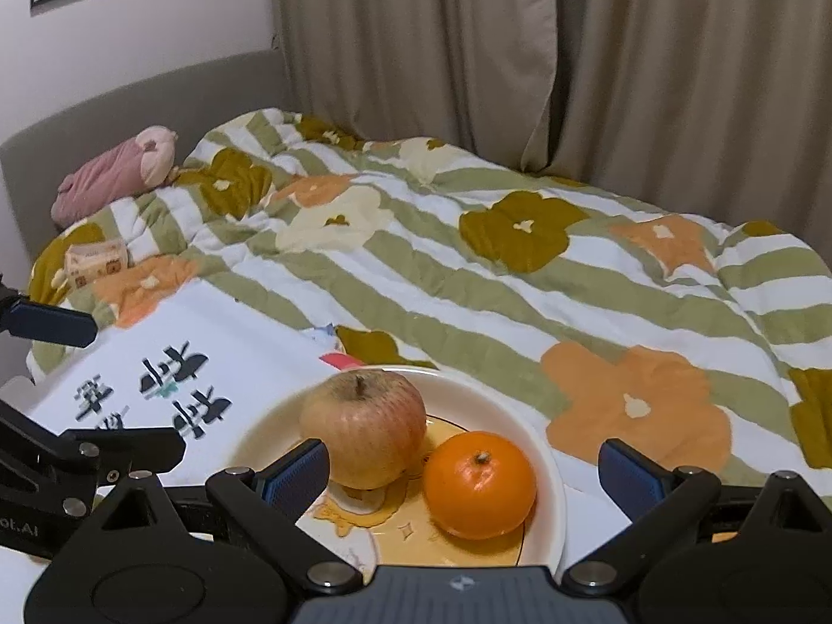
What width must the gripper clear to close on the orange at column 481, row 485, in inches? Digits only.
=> 2.4
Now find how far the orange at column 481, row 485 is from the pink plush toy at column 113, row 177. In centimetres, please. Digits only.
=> 119.6
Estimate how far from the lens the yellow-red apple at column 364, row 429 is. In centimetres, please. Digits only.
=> 22.6
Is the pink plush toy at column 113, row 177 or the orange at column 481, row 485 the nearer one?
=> orange
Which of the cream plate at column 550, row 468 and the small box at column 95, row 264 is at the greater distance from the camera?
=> small box
